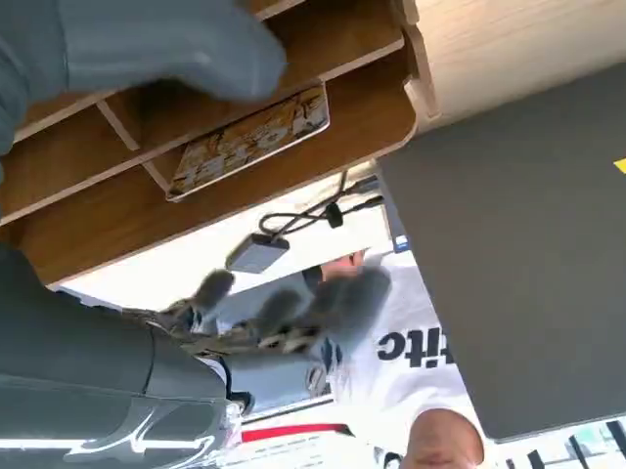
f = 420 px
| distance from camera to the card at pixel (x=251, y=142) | 137 millimetres |
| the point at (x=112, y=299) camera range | 541 millimetres |
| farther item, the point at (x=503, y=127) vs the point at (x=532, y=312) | the point at (x=503, y=127) |
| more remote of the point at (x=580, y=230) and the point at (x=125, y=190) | the point at (x=580, y=230) |
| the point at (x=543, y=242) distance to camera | 275 millimetres |
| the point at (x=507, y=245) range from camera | 281 millimetres |
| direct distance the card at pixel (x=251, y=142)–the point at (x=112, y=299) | 487 millimetres |
